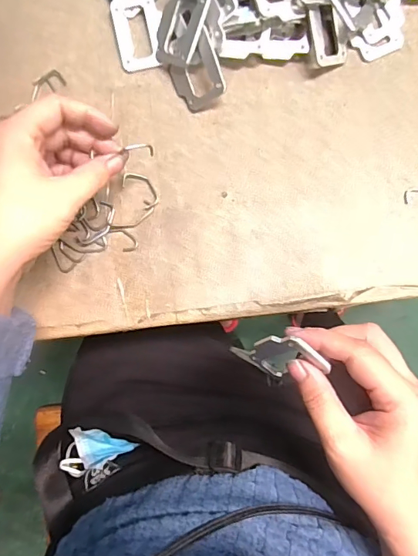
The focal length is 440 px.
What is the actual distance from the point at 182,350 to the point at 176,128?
8.40 inches

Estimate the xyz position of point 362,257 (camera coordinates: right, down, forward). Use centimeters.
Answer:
(12.3, -1.5, 35.9)

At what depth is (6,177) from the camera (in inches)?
10.39

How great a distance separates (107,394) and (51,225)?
0.19m

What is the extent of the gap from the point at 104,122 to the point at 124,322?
0.487ft

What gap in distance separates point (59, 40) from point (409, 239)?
32.1 cm

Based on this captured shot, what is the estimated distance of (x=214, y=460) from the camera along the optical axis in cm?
31.9

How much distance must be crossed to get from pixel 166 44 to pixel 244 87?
0.07 meters

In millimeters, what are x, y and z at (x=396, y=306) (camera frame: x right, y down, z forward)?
(500, 81, 1183)

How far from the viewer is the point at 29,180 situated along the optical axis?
27.2cm

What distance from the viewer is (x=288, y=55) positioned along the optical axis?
360mm

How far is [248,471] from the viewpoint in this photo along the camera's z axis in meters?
0.31

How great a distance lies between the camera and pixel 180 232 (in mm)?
359

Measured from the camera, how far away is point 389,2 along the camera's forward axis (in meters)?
0.36

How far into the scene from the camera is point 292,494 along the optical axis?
0.983ft

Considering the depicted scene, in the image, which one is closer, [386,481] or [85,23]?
[386,481]

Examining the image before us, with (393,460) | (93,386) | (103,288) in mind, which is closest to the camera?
(393,460)

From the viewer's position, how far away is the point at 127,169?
35.7 centimetres

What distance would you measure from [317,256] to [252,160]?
0.305ft

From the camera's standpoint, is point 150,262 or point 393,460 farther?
point 150,262

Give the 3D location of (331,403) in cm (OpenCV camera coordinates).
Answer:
(7.1, 7.4, 25.1)

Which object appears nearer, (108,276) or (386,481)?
(386,481)

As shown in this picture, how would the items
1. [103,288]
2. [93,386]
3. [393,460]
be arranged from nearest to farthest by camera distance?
[393,460]
[103,288]
[93,386]
